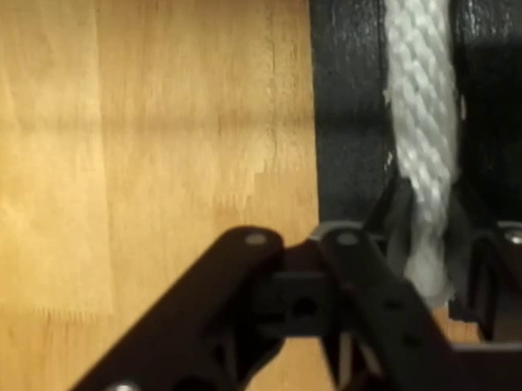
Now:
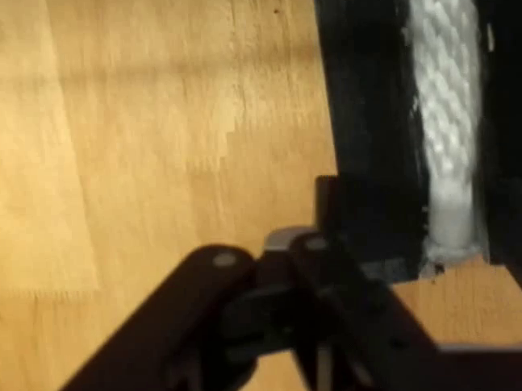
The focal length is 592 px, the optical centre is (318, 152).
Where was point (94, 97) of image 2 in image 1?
[132, 127]
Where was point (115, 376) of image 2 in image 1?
on the gripper
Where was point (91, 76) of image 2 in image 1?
[131, 107]
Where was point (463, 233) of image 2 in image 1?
moved
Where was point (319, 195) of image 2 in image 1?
moved
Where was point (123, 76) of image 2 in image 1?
[162, 110]
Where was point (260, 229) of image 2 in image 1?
hidden
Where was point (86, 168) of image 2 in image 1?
[115, 194]
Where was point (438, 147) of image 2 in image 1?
moved
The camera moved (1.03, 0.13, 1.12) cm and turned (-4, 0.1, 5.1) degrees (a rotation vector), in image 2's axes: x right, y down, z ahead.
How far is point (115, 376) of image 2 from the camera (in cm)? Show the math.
Same point in image 1: it moves with the camera, so can't triangulate
Depth by eye ≈ 8.7 cm
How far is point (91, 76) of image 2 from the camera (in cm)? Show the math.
Same point in image 1: (131, 107)
Lens distortion: small
Without the rotation = (131, 107) rotated by (4, -0.1, -5.1) degrees = (123, 82)
Disparity in x = 123 - 91 = 32 px
Pixels from centre = 123 - 318 = -195 px
Depth = (focal length * move right - pixels from centre * move ahead) / disparity = (592 * 1.03 - (-195) * 1.12) / 32 = (609.76 - (-218.4)) / 32 = 828.16 / 32 = 25.9 cm
